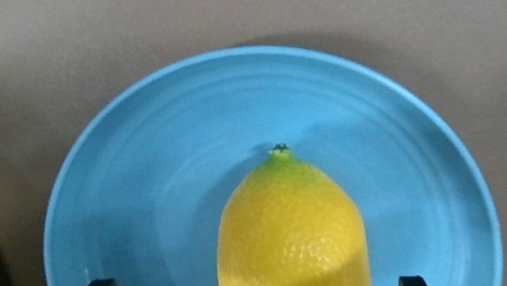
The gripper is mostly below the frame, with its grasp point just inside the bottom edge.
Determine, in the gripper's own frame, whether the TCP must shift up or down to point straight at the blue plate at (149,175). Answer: It's up in the gripper's frame.
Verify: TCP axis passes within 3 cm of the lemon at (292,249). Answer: yep
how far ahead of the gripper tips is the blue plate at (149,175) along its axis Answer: About 5.5 cm.
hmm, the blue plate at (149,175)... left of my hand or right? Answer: Going by the photo, left.
